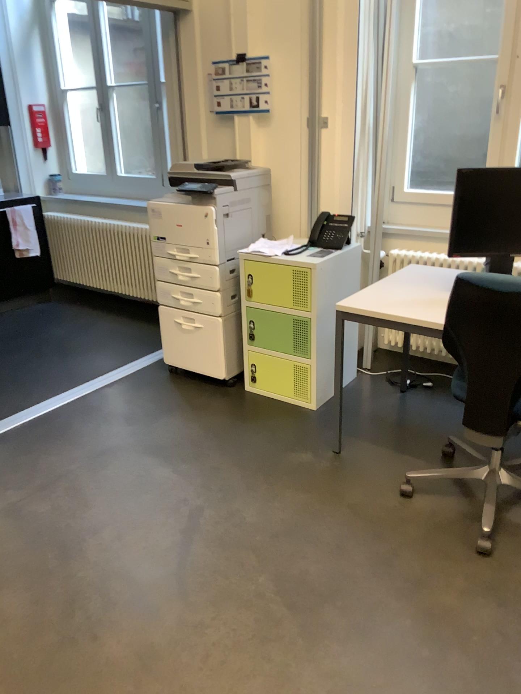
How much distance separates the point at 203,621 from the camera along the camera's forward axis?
5.92ft

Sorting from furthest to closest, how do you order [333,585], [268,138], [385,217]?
[385,217] > [268,138] > [333,585]

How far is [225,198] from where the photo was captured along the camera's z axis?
3053 mm

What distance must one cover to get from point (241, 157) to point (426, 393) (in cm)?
180

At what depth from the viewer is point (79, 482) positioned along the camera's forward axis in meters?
2.51

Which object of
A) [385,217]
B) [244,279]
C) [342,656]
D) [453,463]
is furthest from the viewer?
[385,217]

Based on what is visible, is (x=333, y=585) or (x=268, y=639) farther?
(x=333, y=585)

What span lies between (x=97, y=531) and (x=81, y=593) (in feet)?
1.03

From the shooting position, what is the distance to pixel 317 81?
3.08 m

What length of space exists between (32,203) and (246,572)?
386cm

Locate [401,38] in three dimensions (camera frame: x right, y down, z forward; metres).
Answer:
(0.81, -1.71, 3.27)

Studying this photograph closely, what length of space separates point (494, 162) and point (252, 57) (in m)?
1.48

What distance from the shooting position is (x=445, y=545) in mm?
2088

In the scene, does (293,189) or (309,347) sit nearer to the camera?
(309,347)

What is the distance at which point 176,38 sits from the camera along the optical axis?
3584mm

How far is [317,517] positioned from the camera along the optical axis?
2.26 meters

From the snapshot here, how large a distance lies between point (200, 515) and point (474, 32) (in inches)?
110

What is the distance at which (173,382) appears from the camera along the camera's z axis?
3.46m

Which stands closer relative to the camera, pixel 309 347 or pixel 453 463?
pixel 453 463

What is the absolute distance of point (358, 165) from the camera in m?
3.19

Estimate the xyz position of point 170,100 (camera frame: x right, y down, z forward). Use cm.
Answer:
(-57, -154, 371)

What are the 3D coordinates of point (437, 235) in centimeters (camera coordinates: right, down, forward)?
(106, -62, 342)

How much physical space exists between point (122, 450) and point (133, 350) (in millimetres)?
1271
